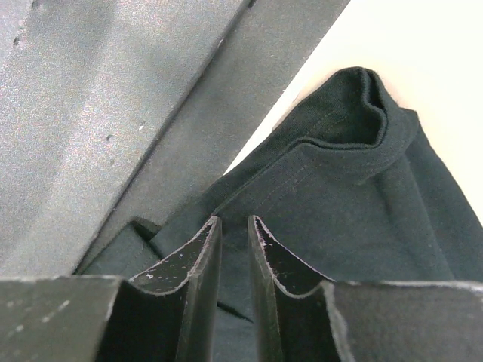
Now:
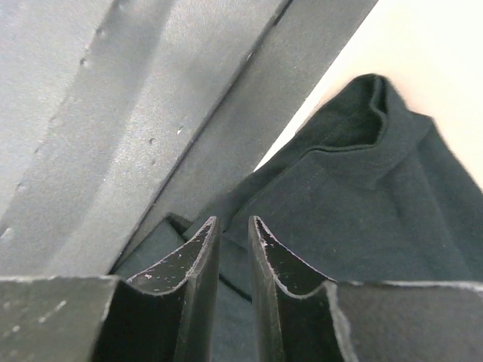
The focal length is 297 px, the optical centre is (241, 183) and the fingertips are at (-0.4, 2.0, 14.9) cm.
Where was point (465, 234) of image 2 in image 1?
[444, 232]
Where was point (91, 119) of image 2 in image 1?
[33, 112]
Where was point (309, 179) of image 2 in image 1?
[297, 171]
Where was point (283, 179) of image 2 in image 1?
[269, 172]
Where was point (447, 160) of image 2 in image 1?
[430, 158]
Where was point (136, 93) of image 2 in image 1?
[88, 83]
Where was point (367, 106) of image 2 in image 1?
[357, 101]
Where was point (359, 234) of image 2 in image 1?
[346, 229]
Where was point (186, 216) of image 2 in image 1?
[153, 220]
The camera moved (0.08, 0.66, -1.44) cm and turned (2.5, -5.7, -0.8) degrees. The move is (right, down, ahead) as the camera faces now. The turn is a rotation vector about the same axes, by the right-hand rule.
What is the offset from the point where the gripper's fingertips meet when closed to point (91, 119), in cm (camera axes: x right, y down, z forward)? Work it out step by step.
Same point in image 1: (33, 112)
Lens distortion: small, but the parallax is too slight for a reliable depth
Depth by eye ≈ 13.8 cm
Right of the camera = (x − centre x) × depth ÷ focal length = (91 − 241) × 13.8 ÷ 297 = -7.0 cm
Down from the camera = (y − centre y) × depth ÷ focal length = (119 − 183) × 13.8 ÷ 297 = -3.0 cm
From the fingertips = (right, down, depth) − fingertips = (-7.0, -3.0, 13.8) − (-0.4, 2.0, 14.9) = (-6.6, -5.0, -1.1) cm
Between the fingers? no
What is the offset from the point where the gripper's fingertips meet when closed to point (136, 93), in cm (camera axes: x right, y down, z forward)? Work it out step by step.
Same point in image 1: (88, 83)
Lens distortion: small
Without the rotation = (88, 83) rotated by (-2.5, 5.7, 0.8) degrees = (127, 99)
Parallax in x = 127 − 136 = -9 px, too small to triangulate
Depth by eye ≈ 13.6 cm
Right of the camera = (x − centre x) × depth ÷ focal length = (136 − 241) × 13.6 ÷ 297 = -4.8 cm
Down from the camera = (y − centre y) × depth ÷ focal length = (93 − 183) × 13.6 ÷ 297 = -4.1 cm
From the fingertips = (right, down, depth) − fingertips = (-4.8, -4.1, 13.6) − (-0.4, 2.0, 14.9) = (-4.4, -6.1, -1.3) cm
Between the fingers? no
